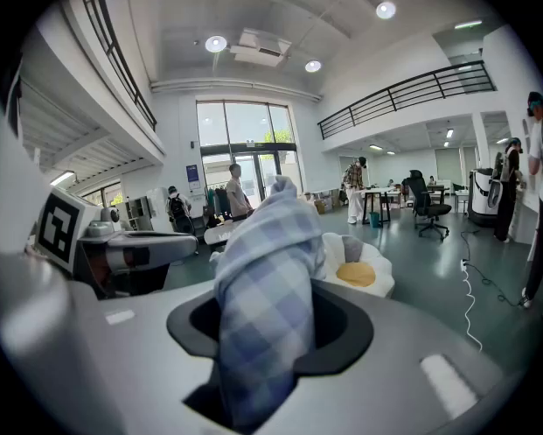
- How far from the camera would you say the seat at [379, 264] is (metres)? Round it. Format: JSON
- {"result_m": 1.0}
- I'm trying to figure out if the spot at [185, 150] or the spot at [360, 259] is closer to the camera. Which? Format: JSON
- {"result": "spot at [360, 259]"}
- How far is the spot at [365, 199] from me, looking through this camera (metres)? Round it. Format: JSON
- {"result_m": 2.3}
- Give the depth of the spot at [187, 134] relative to the camera. Measure in metres. Round it. Format: JSON
- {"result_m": 2.9}
- Please identify which of the spot at [152, 171] and the spot at [241, 143] is nearest the camera. Format: JSON
- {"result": "spot at [152, 171]"}
- How far does the camera sit from the spot at [218, 235] (metres)? Round it. Format: JSON
- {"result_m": 1.2}
